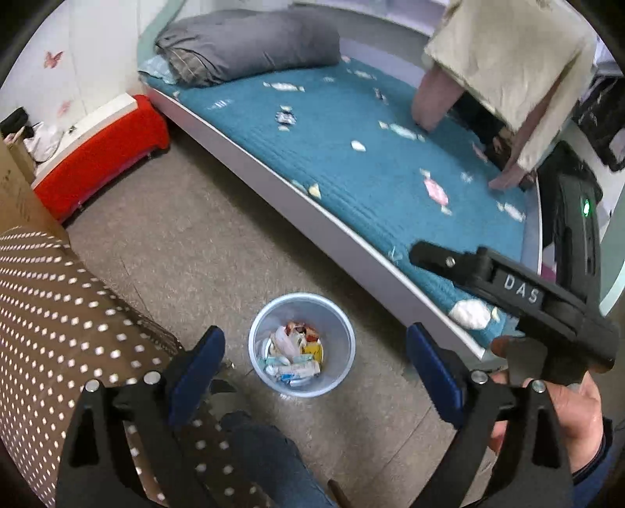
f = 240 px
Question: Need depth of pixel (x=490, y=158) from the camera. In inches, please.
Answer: 31.1

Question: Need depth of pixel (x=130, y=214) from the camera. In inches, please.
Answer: 34.8

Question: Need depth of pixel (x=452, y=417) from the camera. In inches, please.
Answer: 2.6

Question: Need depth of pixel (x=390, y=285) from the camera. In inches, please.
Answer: 20.3

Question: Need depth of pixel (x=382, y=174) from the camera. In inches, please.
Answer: 23.0

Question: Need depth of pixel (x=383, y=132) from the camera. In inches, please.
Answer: 27.7

